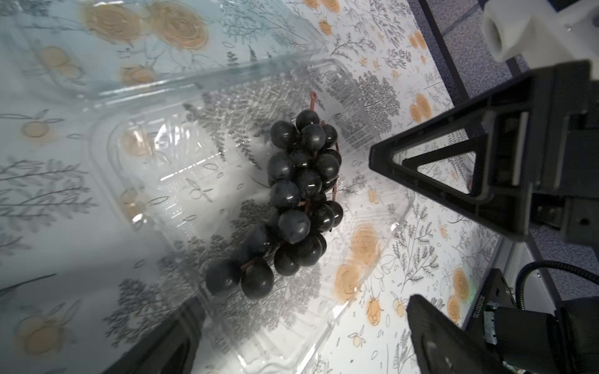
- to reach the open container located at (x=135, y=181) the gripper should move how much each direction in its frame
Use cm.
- 9.8cm left, 3.4cm up, 4.9cm forward
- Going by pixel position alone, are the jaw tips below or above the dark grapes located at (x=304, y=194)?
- below
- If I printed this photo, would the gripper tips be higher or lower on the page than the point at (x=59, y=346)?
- higher
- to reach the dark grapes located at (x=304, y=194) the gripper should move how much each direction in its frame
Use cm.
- 0.2cm right, 1.8cm up, 6.4cm forward
